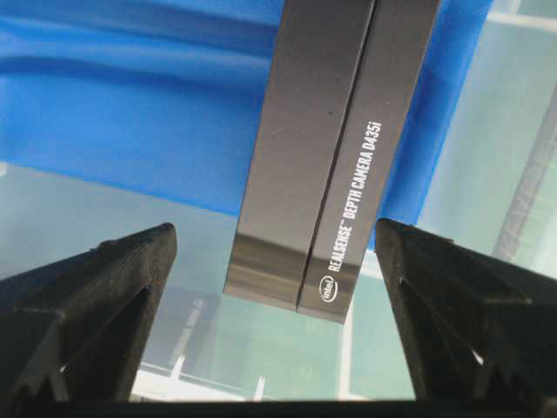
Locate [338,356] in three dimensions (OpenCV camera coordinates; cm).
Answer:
(2.5, 5.7, 23.1)

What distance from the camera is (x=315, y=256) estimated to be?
0.224 metres

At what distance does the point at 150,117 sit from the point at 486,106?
18.0cm

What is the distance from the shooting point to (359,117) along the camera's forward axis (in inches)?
8.05

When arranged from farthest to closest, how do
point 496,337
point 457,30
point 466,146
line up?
point 466,146
point 457,30
point 496,337

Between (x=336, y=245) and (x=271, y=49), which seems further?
(x=271, y=49)

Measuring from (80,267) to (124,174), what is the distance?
212mm

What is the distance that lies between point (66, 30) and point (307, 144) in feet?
0.535

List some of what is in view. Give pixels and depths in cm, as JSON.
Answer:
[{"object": "box", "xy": [335, 148], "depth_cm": 20.9}]

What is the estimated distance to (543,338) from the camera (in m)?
0.080

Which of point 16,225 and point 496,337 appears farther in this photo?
point 16,225

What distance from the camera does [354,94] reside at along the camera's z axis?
202mm

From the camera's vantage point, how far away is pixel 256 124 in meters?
0.294

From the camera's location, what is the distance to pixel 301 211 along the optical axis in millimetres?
219

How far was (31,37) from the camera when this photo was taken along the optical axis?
0.981 feet

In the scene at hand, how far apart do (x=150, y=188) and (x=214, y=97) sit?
0.211 feet

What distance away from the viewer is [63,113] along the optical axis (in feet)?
1.013

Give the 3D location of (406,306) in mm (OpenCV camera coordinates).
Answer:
(31, 22, 135)
